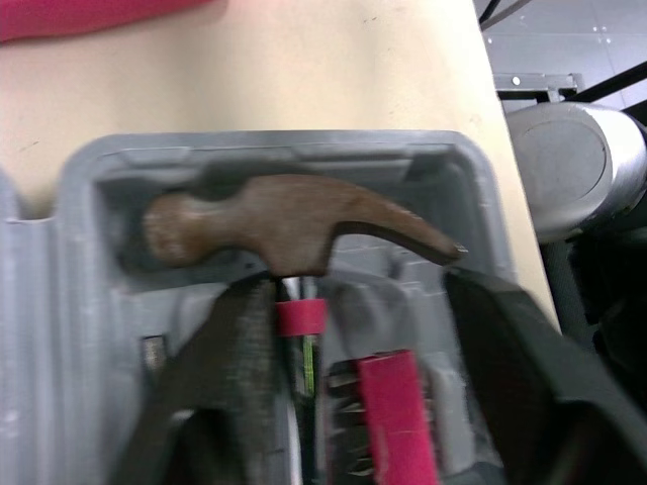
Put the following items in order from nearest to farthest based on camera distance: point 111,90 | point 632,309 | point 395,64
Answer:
point 111,90, point 395,64, point 632,309

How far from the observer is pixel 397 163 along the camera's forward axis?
119 millimetres

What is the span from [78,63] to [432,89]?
118 mm

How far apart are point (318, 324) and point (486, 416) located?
0.139 feet

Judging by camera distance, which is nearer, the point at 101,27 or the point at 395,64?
the point at 101,27

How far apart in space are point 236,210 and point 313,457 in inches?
2.44

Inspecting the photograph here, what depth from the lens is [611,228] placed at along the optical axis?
248 millimetres

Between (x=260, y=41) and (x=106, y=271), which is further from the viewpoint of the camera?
(x=260, y=41)

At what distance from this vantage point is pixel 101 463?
0.280 feet

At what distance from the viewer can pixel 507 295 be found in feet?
0.277

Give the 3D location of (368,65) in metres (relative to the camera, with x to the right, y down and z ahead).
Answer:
(0.016, -0.065, 0.144)

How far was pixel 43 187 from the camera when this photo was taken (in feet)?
0.347

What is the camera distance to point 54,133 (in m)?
0.110

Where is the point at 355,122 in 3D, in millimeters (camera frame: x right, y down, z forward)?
(11, -42, 139)

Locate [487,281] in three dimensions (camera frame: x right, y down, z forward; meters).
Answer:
(0.039, 0.009, 0.095)

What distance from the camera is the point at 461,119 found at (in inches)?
5.99

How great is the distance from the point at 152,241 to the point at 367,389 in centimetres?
6.5

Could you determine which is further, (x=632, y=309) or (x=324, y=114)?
(x=632, y=309)

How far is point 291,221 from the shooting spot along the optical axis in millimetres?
94

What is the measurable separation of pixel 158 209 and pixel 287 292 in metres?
0.037

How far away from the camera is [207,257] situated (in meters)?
0.099

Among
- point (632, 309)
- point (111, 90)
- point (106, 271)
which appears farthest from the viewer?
point (632, 309)
